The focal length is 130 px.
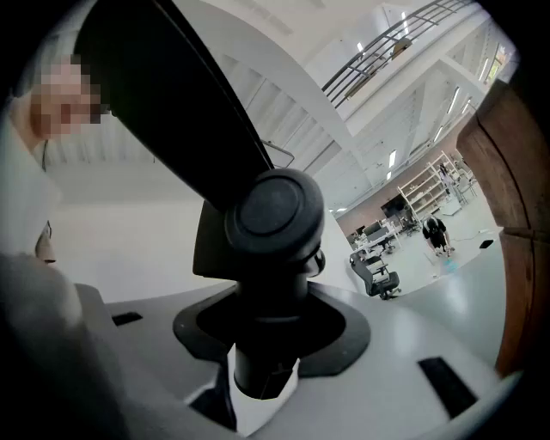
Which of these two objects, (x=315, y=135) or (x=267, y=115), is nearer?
(x=267, y=115)

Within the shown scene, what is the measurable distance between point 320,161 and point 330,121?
797 millimetres

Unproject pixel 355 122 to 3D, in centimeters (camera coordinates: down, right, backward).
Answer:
(-138.2, 115.2, -143.4)

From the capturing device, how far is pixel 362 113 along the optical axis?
4.380ft

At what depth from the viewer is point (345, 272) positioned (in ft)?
6.420

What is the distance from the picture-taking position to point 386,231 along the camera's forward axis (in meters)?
3.248

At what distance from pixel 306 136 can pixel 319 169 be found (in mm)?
672

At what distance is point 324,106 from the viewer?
1.016 meters

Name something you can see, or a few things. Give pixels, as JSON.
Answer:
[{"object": "black nozzle", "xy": [275, 215]}]

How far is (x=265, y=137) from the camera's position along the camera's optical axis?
1371 mm

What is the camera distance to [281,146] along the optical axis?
157.6 centimetres

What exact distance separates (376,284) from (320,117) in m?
2.496

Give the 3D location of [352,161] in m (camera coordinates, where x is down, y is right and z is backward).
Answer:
(-1.185, 1.599, -2.313)

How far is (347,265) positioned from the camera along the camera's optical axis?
211.9 cm

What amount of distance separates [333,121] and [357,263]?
2134 millimetres

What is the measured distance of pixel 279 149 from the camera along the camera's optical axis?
119.0cm
